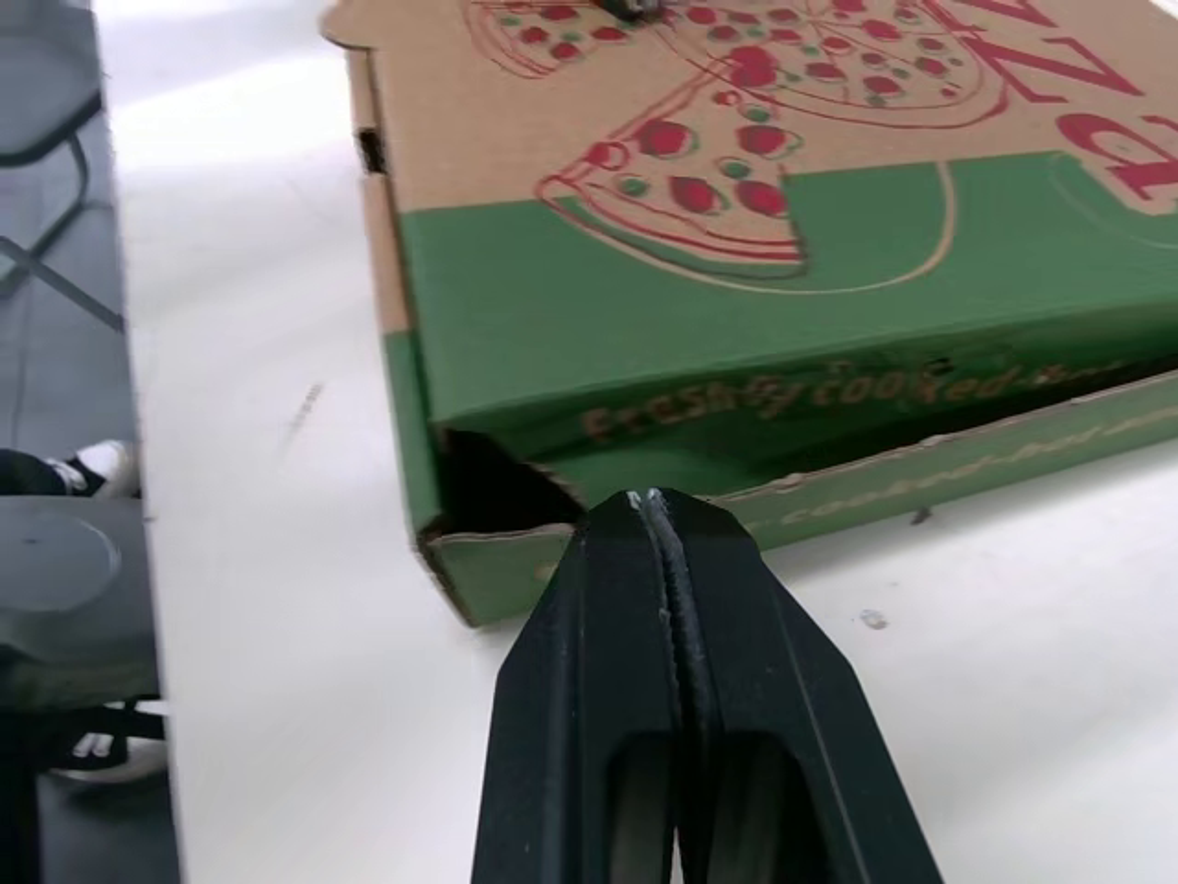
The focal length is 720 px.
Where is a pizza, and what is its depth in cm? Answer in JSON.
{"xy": [877, 63], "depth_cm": 16.4}
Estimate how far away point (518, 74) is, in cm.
15.8
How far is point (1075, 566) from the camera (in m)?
0.158
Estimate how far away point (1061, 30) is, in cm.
17.5
